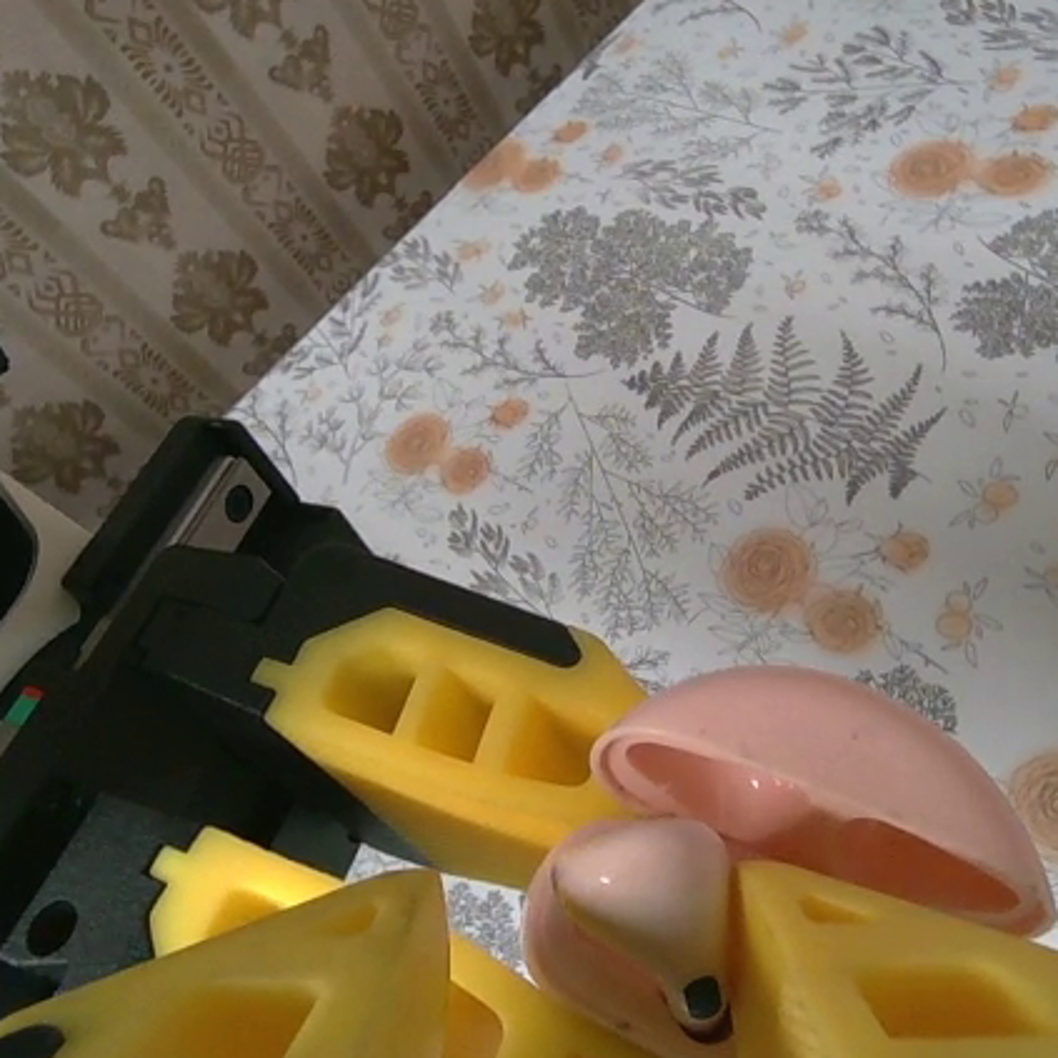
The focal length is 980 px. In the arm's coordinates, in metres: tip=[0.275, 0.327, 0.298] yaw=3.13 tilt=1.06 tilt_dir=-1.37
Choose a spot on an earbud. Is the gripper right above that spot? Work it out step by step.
Earbud: pixel (649, 904)
Where the gripper would land: (587, 911)
Gap right in the image ≈ 0.009 m
Gap up in the image ≈ -0.002 m
Image right, in the arm's axes = (cos(yaw), sin(yaw)) = (cos(3.13), sin(3.13)) = (-1.000, 0.012)
Image up, in the arm's axes = (-sin(yaw), cos(yaw)) = (-0.012, -1.000)
Move = gap right · image right + gap up · image up = 0.009 · (-1.000, 0.012) + (-0.002) · (-0.012, -1.000) = (-0.009, 0.002) m
Goal = tip + move = (0.275, 0.327) + (-0.009, 0.002) = (0.266, 0.329) m
Distance to move = √((-0.009)² + 0.002²) = 0.009 m
Lined up (within 0.02 m)? 0.009 < 0.02, so yes
